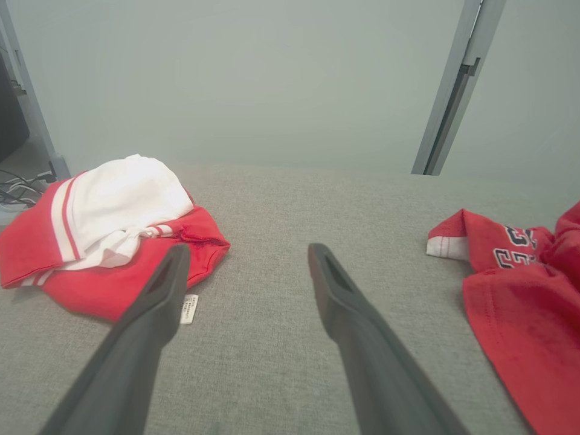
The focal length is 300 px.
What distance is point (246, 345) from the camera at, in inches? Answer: 7.6
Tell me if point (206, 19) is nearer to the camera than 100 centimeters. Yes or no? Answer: Yes.
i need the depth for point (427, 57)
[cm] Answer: 63.5
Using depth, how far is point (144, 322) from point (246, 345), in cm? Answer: 14.0
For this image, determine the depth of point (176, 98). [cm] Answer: 68.9
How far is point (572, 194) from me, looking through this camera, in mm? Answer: 441
